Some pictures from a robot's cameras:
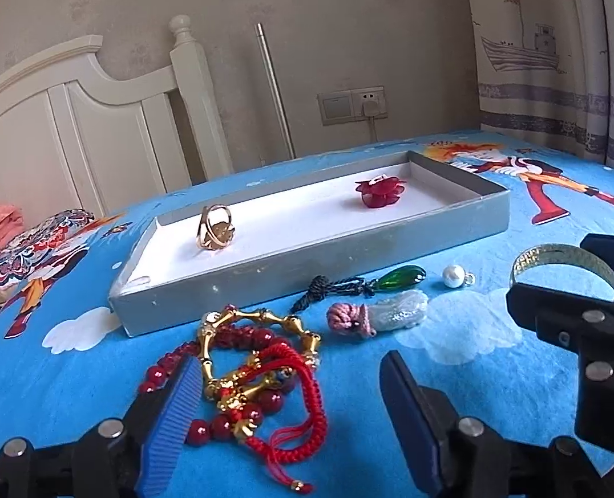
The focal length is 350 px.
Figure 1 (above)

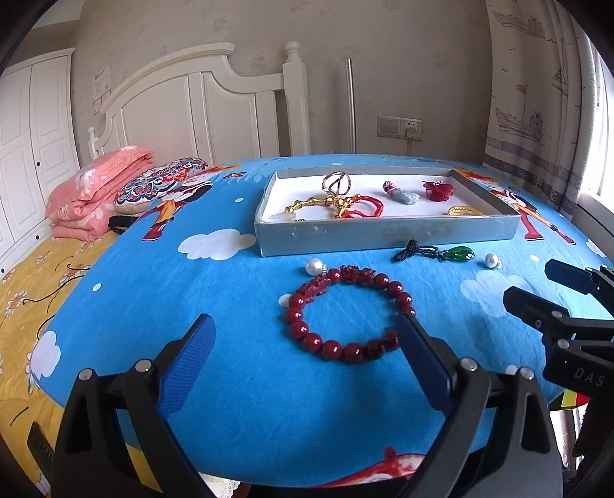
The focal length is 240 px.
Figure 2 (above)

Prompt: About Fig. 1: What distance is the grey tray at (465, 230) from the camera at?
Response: Maybe 23.0 cm.

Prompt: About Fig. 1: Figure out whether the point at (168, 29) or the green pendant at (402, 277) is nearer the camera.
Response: The green pendant at (402, 277) is closest.

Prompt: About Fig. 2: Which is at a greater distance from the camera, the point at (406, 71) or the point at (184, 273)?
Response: The point at (406, 71).

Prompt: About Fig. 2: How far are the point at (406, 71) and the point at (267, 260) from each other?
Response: It comes to 88.3 cm.

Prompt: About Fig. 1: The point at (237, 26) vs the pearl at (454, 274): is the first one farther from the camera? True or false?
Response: true

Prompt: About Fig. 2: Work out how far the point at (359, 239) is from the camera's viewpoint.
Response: 19.6 cm from the camera.

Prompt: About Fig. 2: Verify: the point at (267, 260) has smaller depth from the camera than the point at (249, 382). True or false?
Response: false

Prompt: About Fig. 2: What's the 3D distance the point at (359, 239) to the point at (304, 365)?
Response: Just about 11.5 cm.

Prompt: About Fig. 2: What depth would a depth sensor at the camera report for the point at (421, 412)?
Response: Its depth is about 8.7 cm.

